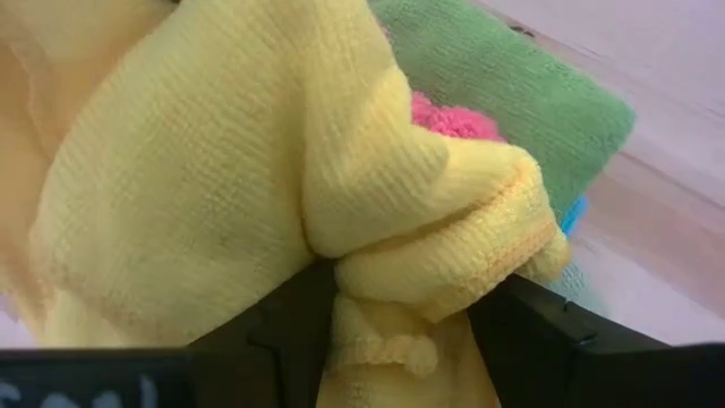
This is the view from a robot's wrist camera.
So how far away from us is the surface at 218,92 in this picture?
~7.6 cm
Which one is more in the foreground, the surface at 701,132 or the surface at 320,295?
the surface at 320,295
If I drew a straight line from the surface at 218,92 to the surface at 279,295, how long would it be?
~4.4 cm
Estimate the true distance between the surface at 509,184 and the surface at 701,132.
~11.8 cm
Checking: how far is the surface at 508,220 from my camera right now?
~7.7 cm
Is the surface at 279,295 less than 10 cm from the camera? Yes or no?
yes
In this picture, how far from the camera is the surface at 509,184?
~7.9 cm
